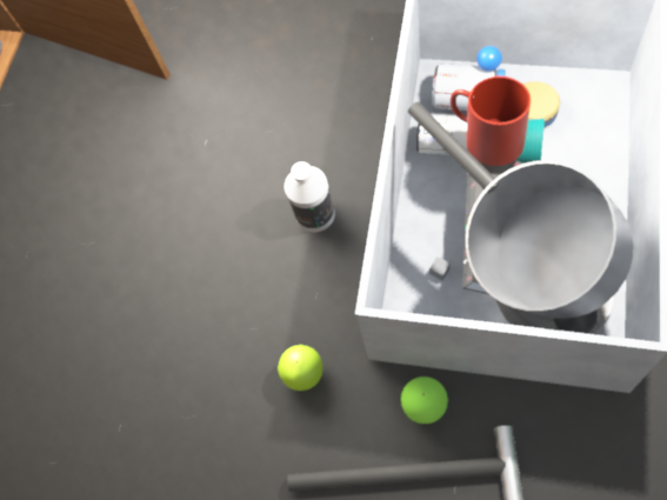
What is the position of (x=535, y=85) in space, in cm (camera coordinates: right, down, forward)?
(35.8, -29.1, 137.0)

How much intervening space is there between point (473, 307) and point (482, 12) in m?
0.504

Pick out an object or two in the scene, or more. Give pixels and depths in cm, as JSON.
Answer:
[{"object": "mug", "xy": [495, 107], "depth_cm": 120.7}, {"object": "ball", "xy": [489, 58], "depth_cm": 131.1}, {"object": "bottle", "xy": [309, 198], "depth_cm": 124.7}, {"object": "hammer", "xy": [426, 472], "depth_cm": 113.8}]

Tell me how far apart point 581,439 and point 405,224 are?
445mm

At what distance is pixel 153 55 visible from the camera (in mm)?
1454

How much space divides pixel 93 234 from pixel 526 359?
0.788m

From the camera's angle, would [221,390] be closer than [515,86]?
No

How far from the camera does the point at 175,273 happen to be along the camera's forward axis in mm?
1349

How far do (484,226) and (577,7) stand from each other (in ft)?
1.457

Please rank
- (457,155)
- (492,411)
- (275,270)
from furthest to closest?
(275,270) > (492,411) > (457,155)

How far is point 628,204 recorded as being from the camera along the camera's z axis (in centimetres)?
128.2

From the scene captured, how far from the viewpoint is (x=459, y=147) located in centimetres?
108.5

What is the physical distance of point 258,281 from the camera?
1.324 meters

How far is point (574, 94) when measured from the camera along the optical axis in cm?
139.3

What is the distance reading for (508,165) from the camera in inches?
48.47

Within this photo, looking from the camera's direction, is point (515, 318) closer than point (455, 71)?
Yes

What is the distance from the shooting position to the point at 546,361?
1.099 m

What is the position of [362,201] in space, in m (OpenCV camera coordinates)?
(0.052, -0.085, 1.361)
